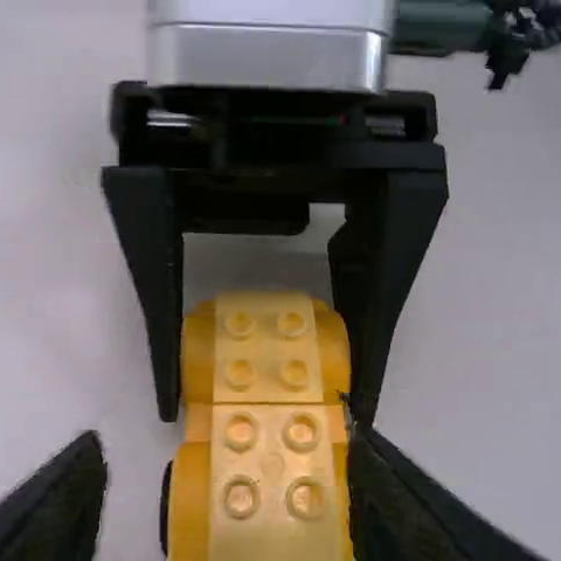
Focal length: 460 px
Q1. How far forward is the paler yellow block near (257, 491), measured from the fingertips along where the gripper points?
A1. 0.8 centimetres

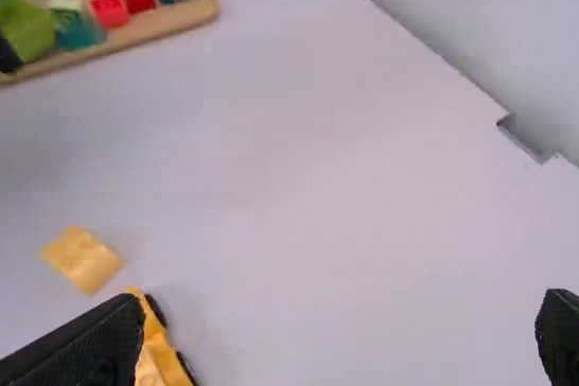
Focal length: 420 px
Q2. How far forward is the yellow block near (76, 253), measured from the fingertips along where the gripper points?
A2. 17.4 centimetres

